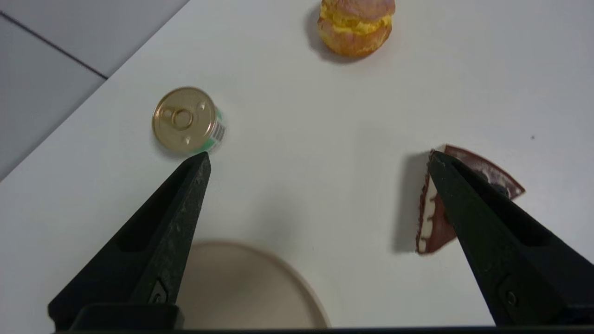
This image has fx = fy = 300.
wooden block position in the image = not in frame
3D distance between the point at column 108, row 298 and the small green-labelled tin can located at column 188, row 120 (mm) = 260
